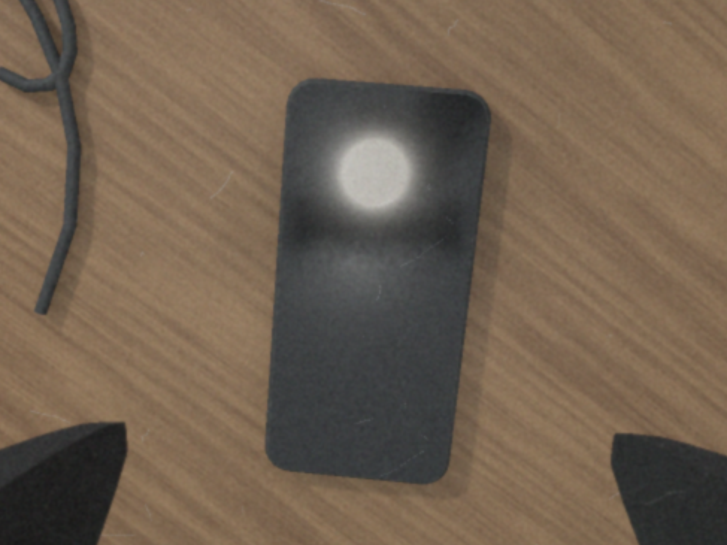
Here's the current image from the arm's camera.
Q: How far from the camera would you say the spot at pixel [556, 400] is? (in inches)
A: 12.2 inches
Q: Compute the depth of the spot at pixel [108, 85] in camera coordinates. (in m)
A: 0.289 metres
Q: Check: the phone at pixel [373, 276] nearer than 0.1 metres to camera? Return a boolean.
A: false
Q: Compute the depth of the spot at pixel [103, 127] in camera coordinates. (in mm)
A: 292 millimetres
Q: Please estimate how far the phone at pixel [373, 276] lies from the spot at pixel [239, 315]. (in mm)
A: 59 millimetres
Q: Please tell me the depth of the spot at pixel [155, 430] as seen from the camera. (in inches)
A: 12.4 inches
